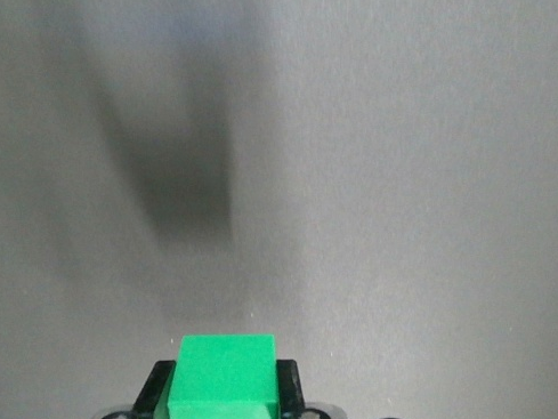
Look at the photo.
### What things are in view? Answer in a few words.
Green block, black gripper fingers, grey surface

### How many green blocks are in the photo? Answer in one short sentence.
There is one green block.

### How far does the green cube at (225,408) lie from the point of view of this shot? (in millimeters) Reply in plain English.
The green cube at (225,408) sits about 132 millimetres away.

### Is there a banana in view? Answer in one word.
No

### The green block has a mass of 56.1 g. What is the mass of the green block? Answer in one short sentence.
The green block has a mass of 56.1 g.

